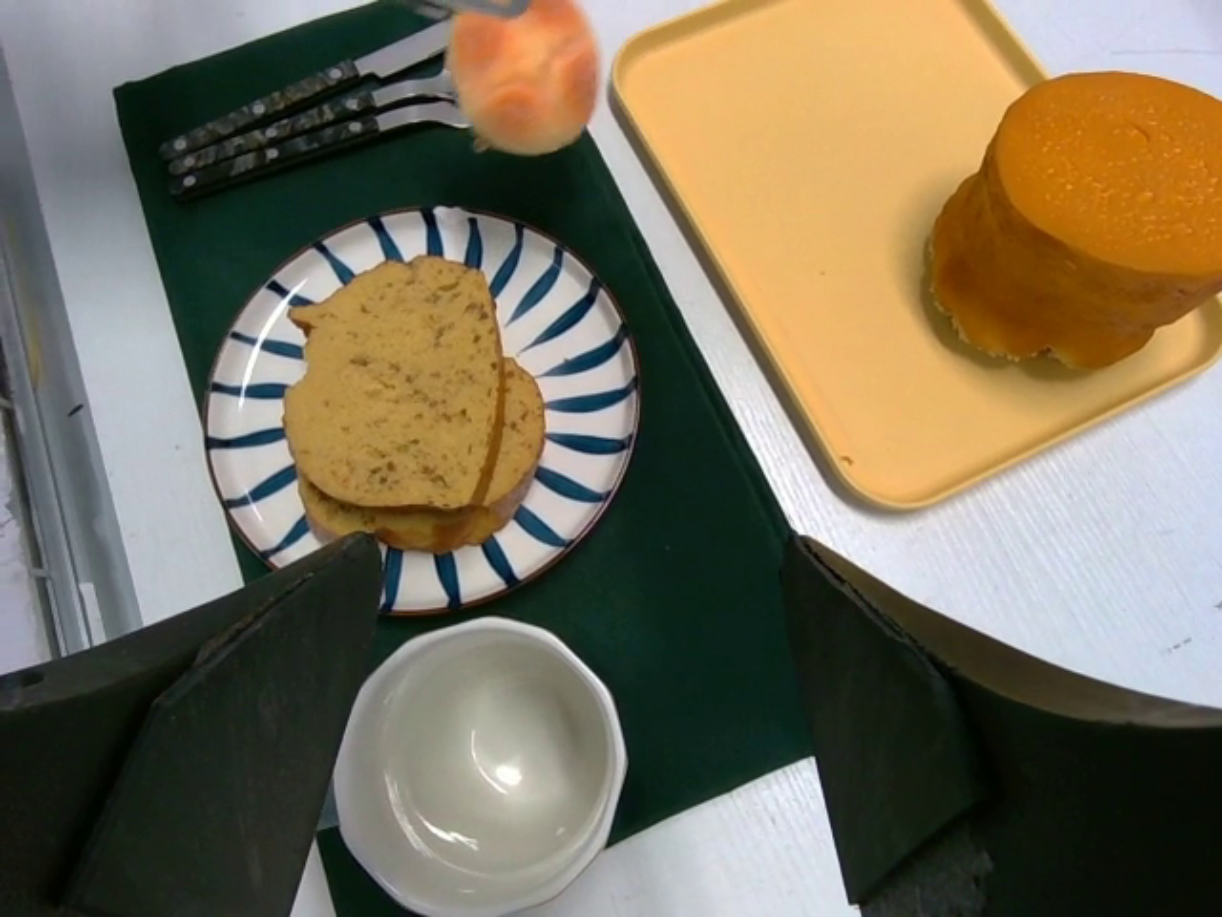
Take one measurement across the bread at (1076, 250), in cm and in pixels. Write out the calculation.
Physical span ≈ 12.5 cm
Edge pixels: (1076, 75), (1076, 365)
Span in the image = 365 - 75 = 290 px
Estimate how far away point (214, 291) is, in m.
0.383
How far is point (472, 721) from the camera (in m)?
0.256
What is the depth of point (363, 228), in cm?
37.4
